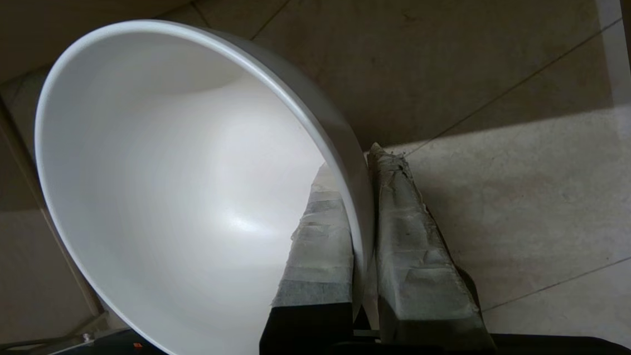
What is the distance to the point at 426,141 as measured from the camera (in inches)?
23.90

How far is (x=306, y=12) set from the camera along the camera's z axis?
2.002ft

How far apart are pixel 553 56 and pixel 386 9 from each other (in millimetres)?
255

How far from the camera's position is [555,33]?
49.0 cm

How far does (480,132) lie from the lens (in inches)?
22.49

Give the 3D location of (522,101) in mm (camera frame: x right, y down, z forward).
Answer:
(315, -116, 534)

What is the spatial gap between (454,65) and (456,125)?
0.312ft

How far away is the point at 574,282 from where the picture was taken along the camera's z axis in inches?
23.44

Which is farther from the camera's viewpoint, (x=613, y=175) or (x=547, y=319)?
(x=547, y=319)

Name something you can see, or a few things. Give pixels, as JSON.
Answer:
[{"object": "dish", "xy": [184, 193]}]

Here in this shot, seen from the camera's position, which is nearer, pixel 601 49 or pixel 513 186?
pixel 601 49

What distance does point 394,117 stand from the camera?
0.613 metres

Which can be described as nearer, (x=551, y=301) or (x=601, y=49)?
(x=601, y=49)

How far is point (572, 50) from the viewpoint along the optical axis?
1.605 ft

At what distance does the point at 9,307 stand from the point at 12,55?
65.6cm

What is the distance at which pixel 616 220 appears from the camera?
21.25 inches

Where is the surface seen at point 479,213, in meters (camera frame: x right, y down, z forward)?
(0.288, 0.064, 0.616)

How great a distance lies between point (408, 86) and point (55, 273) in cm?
106.8
